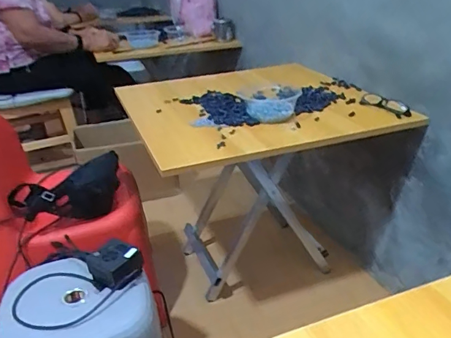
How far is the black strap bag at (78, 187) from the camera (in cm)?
101.8
